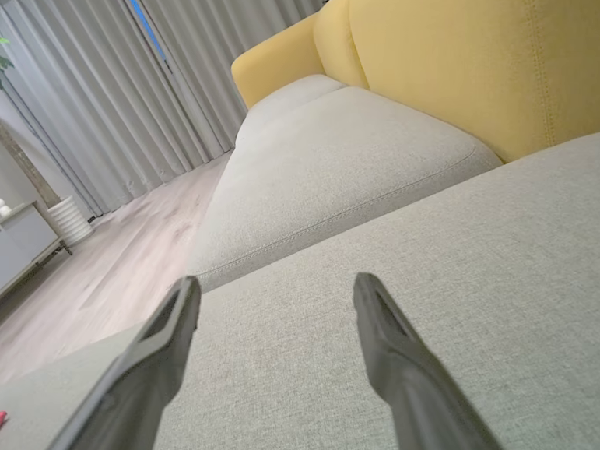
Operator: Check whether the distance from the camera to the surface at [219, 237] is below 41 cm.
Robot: nope
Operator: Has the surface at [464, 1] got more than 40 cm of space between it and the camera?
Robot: yep
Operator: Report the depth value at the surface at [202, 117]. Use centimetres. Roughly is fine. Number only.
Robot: 356
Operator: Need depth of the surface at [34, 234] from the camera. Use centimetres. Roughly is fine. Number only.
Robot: 259
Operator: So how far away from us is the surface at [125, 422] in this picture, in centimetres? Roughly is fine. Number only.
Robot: 7
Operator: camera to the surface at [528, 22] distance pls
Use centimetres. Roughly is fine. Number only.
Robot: 49
